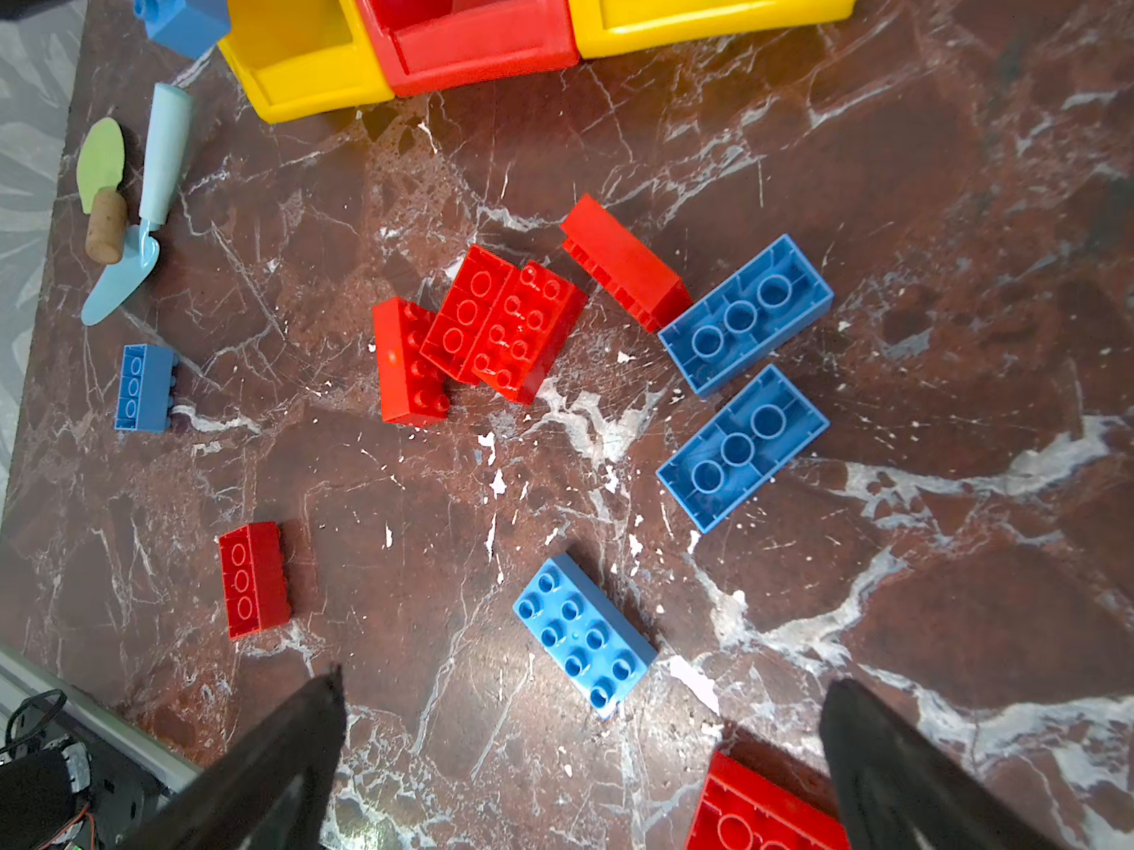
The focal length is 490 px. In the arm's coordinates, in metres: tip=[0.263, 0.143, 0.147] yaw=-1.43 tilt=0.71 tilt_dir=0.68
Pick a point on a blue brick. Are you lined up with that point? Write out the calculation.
Blue brick: at (759, 308)
Spot straight below the gripper: (703, 579)
Offset right in the image ≈ 0.030 m
Offset up in the image ≈ 0.111 m
Image right, in the arm's axes = (cos(yaw), sin(yaw)) = (cos(-1.43), sin(-1.43)) = (0.140, -0.990)
Image up, in the arm's axes = (-sin(yaw), cos(yaw)) = (0.990, 0.140)
Move = offset right * image right + offset up * image up = 0.030 * (0.140, -0.990) + 0.111 * (0.990, 0.140) = (0.114, -0.014) m
Goal = tip + move = (0.263, 0.143) + (0.114, -0.014) = (0.377, 0.129) m
Distance to move = sqrt(0.114^2 + (-0.014)^2) = 0.115 m
Lined up (within 0.02 m)? 0.115 >= 0.02, so no
